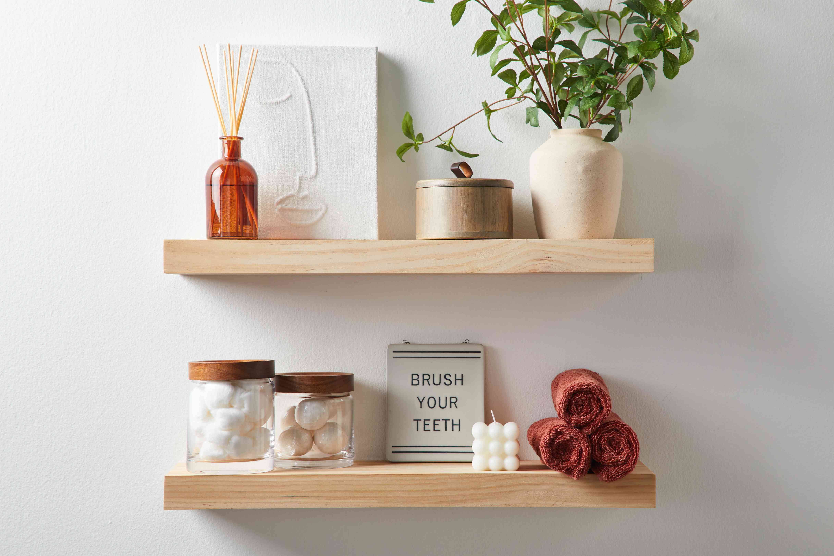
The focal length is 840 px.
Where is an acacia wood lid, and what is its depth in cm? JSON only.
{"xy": [464, 183], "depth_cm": 100.4}
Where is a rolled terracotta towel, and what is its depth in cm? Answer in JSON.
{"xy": [614, 449], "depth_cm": 97.4}
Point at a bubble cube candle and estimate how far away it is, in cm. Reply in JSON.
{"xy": [495, 446], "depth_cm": 102.3}
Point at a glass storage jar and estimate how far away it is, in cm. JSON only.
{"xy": [231, 417], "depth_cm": 98.1}
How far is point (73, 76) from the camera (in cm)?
110.1
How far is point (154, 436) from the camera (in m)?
1.099
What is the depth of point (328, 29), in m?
1.108
